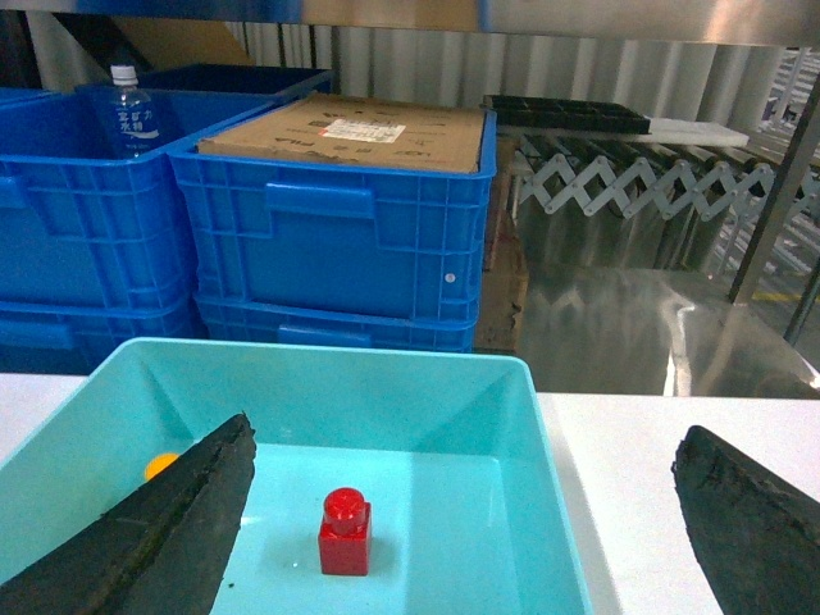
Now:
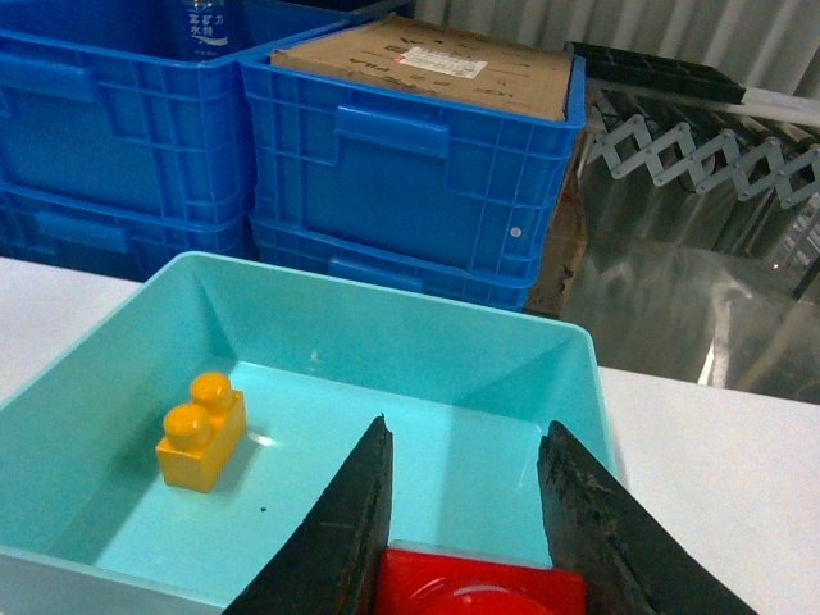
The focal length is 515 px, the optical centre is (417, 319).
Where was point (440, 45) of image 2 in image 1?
[360, 115]
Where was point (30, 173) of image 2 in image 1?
out of view
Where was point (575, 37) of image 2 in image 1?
[493, 91]
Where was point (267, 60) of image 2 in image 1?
[194, 149]
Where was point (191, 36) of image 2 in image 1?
[122, 132]
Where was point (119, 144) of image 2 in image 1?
[56, 243]
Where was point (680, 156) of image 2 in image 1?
[604, 186]
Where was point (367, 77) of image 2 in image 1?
[291, 154]
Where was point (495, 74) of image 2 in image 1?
[413, 136]
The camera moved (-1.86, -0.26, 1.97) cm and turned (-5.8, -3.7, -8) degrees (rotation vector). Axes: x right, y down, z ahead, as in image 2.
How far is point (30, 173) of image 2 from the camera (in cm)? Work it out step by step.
Same point in image 1: out of view, so can't triangulate
Depth: about 53.7 cm
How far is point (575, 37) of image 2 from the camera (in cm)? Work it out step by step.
Same point in image 1: (493, 91)
Lens distortion: small
With the camera's turn undone = (493, 91) rotated by (5.8, 3.7, 8) degrees = (569, 38)
Shift in x = 569 - 575 = -6 px, too small to triangulate
Depth: about 172.5 cm
